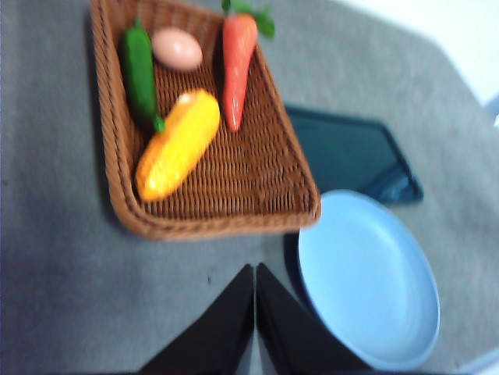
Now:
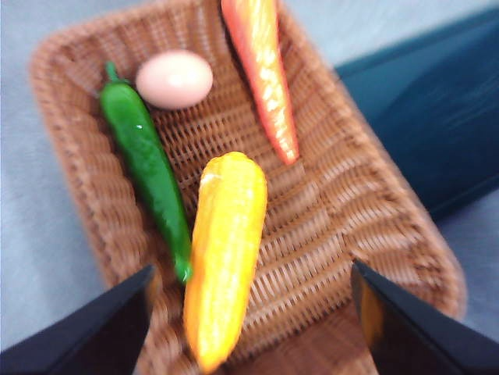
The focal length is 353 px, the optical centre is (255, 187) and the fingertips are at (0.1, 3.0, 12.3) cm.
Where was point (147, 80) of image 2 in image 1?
[161, 38]
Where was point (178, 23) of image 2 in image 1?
[190, 23]
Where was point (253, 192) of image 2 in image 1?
[211, 116]
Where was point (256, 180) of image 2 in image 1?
[215, 112]
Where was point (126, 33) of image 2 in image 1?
[158, 7]
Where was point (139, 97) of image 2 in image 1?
[150, 45]
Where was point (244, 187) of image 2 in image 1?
[208, 110]
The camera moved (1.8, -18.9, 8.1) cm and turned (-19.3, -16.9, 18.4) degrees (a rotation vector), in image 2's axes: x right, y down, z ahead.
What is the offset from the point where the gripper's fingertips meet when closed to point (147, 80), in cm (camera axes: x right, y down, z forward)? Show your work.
Same point in image 1: (161, 38)
Lens distortion: small
With the camera's turn undone = (161, 38) rotated by (19.3, 16.9, -18.4) degrees = (189, -85)
Parallax in y = -85 - 80 = -165 px
Pixels from centre = -85 - 187 = -272 px
Depth = (focal length * move down - pixels from centre * move ahead) / parallax = (353 * (-18.9) - (-272) * 8.1) / (-165) = (-6671.7 - (-2203.2)) / (-165) = -4468.5 / (-165) = 27.1 cm
Right of the camera = (x - centre x) * depth / focal length = (147 - 255) * 27.1 / 353 = -8.3 cm
Down from the camera = (y - centre y) * depth / focal length = (80 - 187) * 27.1 / 353 = -8.2 cm
From the fingertips = (right, down, depth) - fingertips = (-8.3, -8.2, 27.1) - (0.1, 3.0, 12.3) = (-8.4, -11.2, 14.8) cm
Would closing now pinch that exact spot? no
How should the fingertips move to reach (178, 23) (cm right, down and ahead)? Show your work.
Same point in image 1: (190, 23)
Lens distortion: small
With the camera's turn undone = (190, 23) rotated by (19.3, 16.9, -18.4) degrees = (211, -123)
Parallax in y = -123 - 23 = -146 px
Pixels from centre = -123 - 187 = -310 px
Depth = (focal length * move down - pixels from centre * move ahead) / parallax = (353 * (-18.9) - (-310) * 8.1) / (-146) = (-6671.7 - (-2511)) / (-146) = -4160.7 / (-146) = 28.5 cm
Right of the camera ~ -6.1 cm
Down from the camera ~ -13.1 cm
From the fingertips = (right, down, depth) - fingertips = (-6.1, -13.1, 28.5) - (0.1, 3.0, 12.3) = (-6.2, -16.1, 16.2) cm
Would closing now pinch that exact spot? no
